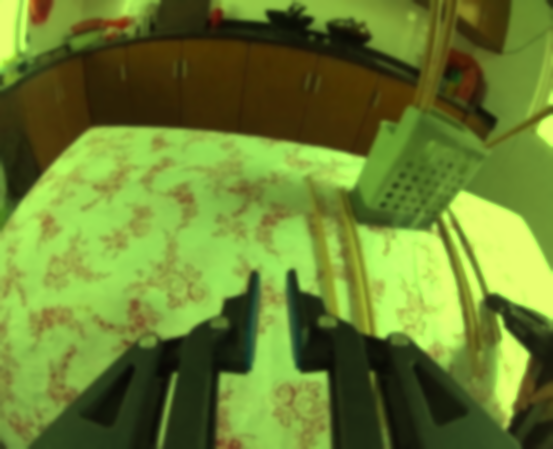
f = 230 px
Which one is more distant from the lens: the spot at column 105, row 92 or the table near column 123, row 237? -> spot at column 105, row 92
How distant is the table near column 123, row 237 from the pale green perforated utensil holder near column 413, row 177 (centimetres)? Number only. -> 28.7
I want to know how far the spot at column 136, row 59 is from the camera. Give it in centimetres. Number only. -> 91.9
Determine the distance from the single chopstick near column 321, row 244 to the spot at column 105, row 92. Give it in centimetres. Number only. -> 167.6
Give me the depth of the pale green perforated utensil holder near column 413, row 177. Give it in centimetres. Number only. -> 20.4
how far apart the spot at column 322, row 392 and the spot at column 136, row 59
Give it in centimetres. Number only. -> 158.7
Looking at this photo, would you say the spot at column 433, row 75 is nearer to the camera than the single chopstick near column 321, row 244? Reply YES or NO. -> YES.
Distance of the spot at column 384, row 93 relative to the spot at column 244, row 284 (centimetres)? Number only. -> 143.4
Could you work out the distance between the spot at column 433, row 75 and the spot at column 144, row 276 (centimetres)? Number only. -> 27.4
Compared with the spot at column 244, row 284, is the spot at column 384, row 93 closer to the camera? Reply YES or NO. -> NO.
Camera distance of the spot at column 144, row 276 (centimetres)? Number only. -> 16.3
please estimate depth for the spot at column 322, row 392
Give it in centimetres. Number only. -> 12.9
